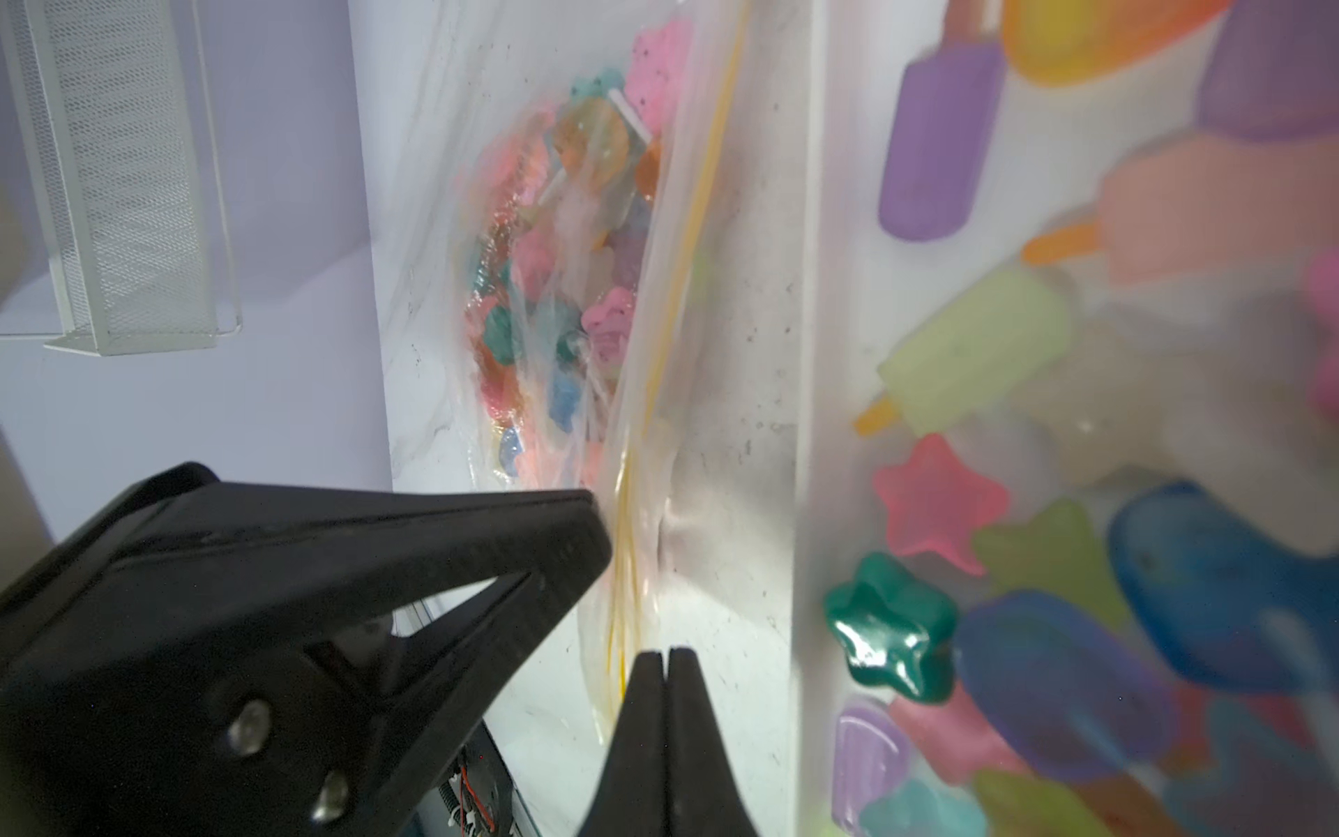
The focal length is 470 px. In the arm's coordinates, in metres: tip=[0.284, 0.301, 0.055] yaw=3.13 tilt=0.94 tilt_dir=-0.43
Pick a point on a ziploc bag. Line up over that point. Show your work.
Ziploc bag: pixel (579, 268)
Going straight down, the gripper lands at: (787, 607)
Offset right in the image ≈ -0.072 m
Offset up in the image ≈ 0.084 m
Image right, in the arm's axes = (cos(yaw), sin(yaw)) = (cos(3.13), sin(3.13)) = (-1.000, 0.012)
Image up, in the arm's axes = (-sin(yaw), cos(yaw)) = (-0.012, -1.000)
Move = offset right · image right + offset up · image up = -0.072 · (-1.000, 0.012) + 0.084 · (-0.012, -1.000) = (0.071, -0.085) m
Goal = tip + move = (0.284, 0.301) + (0.071, -0.085) = (0.355, 0.216) m
Length of the move = √(0.071² + (-0.085)²) = 0.111 m
Lined up to begin with (within 0.02 m)? 0.111 ≥ 0.02, so no
